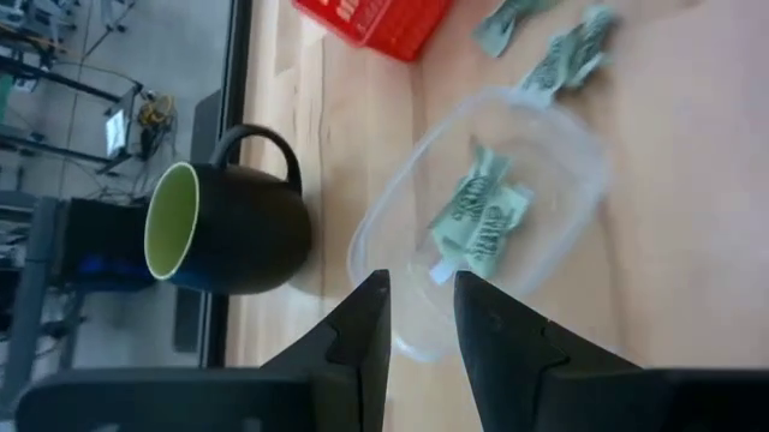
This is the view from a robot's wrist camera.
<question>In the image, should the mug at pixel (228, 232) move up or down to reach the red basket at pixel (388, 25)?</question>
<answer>Up</answer>
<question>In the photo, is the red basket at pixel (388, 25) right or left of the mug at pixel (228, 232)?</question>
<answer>Right</answer>
